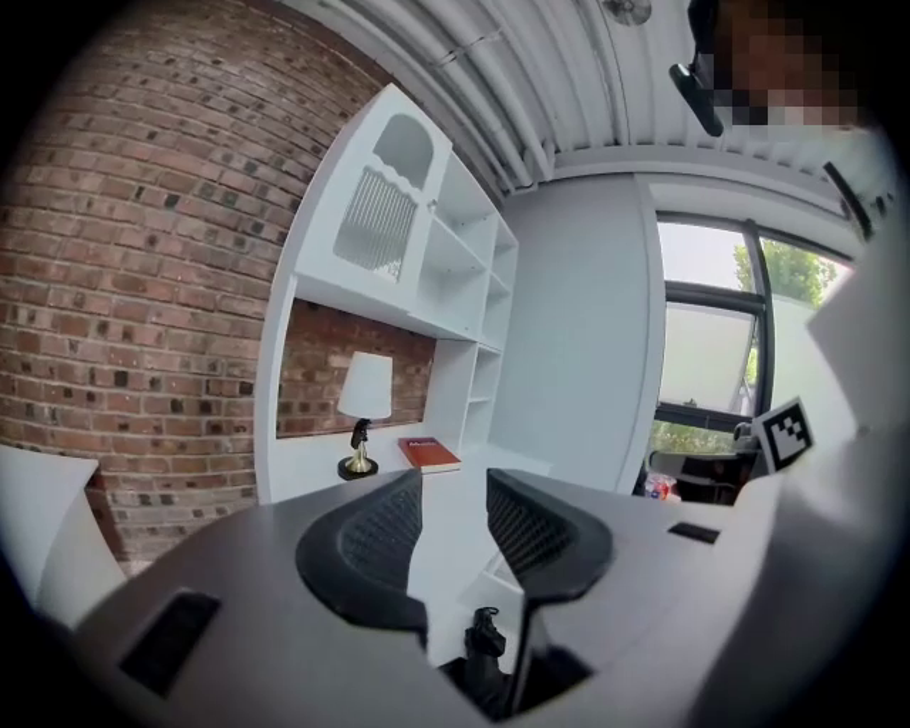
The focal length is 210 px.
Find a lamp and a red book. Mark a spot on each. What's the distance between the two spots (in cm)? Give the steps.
Lamp: at (367, 383), depth ~ 56.9 cm
Red book: at (424, 454), depth ~ 79.1 cm
Gap across the image ~ 32.3 cm
Depth gap = 79.1 - 56.9 = 22.2 cm
Straight-line distance = sqrt(gap across the image**2 + depth gap**2) = sqrt(32.3**2 + 22.2**2) = 39.2 cm
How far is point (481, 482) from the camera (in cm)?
71.3
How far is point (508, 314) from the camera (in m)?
1.153
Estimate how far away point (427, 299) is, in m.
0.961
